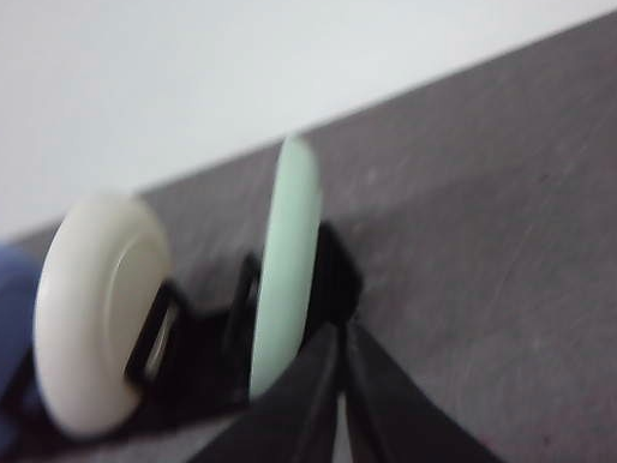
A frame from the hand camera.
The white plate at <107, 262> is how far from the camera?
15.5 in from the camera.
